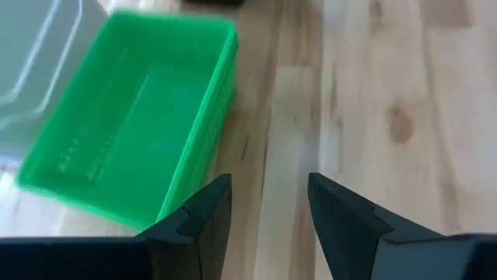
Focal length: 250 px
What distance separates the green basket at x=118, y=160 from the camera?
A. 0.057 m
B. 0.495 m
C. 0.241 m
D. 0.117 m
C
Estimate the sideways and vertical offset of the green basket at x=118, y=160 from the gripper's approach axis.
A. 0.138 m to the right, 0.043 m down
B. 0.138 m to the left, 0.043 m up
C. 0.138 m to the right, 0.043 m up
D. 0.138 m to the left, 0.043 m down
D
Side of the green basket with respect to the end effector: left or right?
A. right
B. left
B
